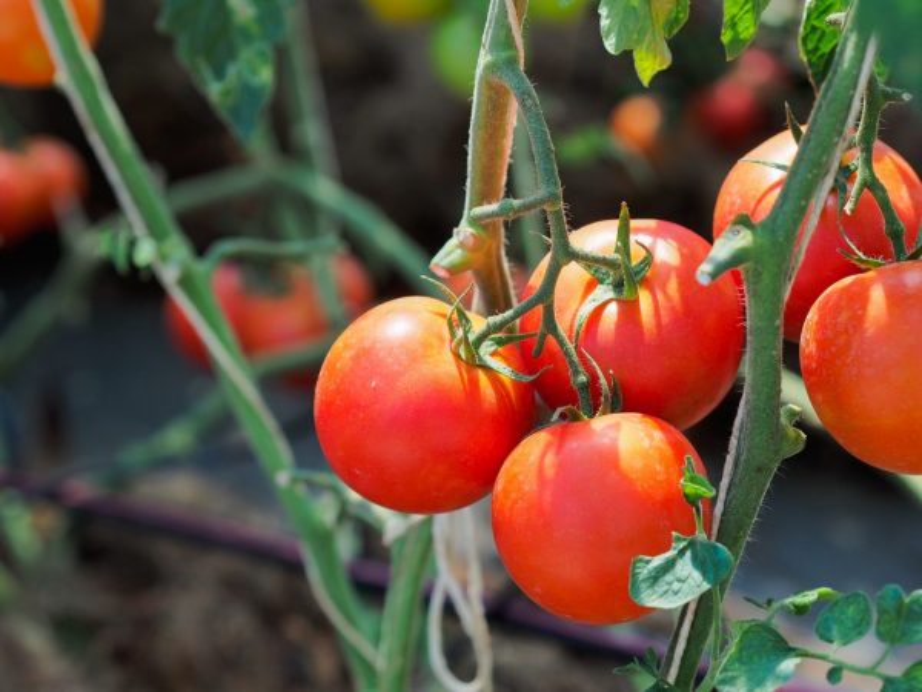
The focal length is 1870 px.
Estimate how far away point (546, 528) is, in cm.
56.7
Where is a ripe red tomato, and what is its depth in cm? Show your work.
Pixel: (647, 328)
Edge pixels: (526, 294), (741, 352)
Span in the image = √((741 − 526)² + (352 − 294)²) = 223 px
Real span ≈ 7.1 cm
Distance = focal length × real span / span in the image = 1870 × 7.1 / 223 = 59.5 cm
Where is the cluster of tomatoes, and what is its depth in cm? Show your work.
Pixel: (558, 466)
Edge pixels: (331, 463), (733, 377)
Span in the image = √((733 − 331)² + (463 − 377)²) = 411 px
Real span ≈ 13.0 cm
Distance = focal length × real span / span in the image = 1870 × 13.0 / 411 = 59.1 cm
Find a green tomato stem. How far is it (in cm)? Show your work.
Pixel: (870, 173)
Edge pixels: (868, 79), (893, 256)
Span in the image = √((893 − 868)² + (256 − 79)²) = 179 px
Real span ≈ 5.6 cm
Distance = focal length × real span / span in the image = 1870 × 5.6 / 179 = 58.5 cm
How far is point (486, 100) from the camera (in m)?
0.61
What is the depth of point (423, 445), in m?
0.59
